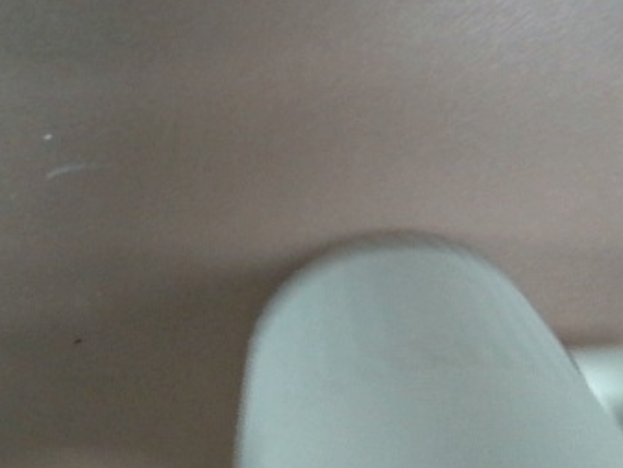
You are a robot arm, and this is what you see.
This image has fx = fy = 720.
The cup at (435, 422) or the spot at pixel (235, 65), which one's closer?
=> The cup at (435, 422)
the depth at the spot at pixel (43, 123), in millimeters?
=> About 165 mm
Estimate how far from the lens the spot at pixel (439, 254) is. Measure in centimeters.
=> About 17.4 cm
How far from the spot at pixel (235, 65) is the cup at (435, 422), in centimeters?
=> About 8.8 cm
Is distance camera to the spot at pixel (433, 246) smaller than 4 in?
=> No
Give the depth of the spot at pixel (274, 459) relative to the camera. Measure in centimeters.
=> About 13.0 cm
